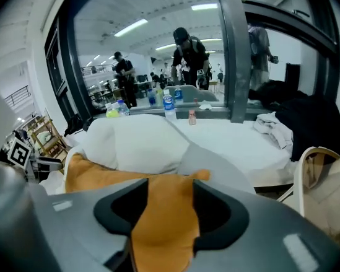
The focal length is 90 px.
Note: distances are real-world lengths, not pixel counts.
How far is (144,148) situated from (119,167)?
0.423 feet

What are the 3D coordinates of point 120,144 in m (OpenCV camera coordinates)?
(-0.153, 0.027, 0.273)

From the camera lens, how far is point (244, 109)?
415 mm

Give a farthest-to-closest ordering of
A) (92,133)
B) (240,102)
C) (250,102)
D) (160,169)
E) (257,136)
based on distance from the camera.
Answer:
(250,102), (240,102), (257,136), (92,133), (160,169)

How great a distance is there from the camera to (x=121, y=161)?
273 millimetres

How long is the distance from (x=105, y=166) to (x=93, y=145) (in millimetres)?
96

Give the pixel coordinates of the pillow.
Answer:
[159,223]

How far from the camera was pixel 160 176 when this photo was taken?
0.18 meters

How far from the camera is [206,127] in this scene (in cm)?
49.2

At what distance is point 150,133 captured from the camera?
24.6cm

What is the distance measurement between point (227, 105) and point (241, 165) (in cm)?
41.8

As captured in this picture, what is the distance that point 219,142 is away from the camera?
38.2 centimetres

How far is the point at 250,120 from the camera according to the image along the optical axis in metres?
0.46

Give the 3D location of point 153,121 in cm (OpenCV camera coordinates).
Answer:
(-4.5, -3.9, 24.9)

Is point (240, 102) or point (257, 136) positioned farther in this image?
point (240, 102)

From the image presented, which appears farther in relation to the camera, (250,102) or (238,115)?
(250,102)

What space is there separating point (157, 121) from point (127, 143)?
11.2cm

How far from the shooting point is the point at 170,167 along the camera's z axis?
0.713ft
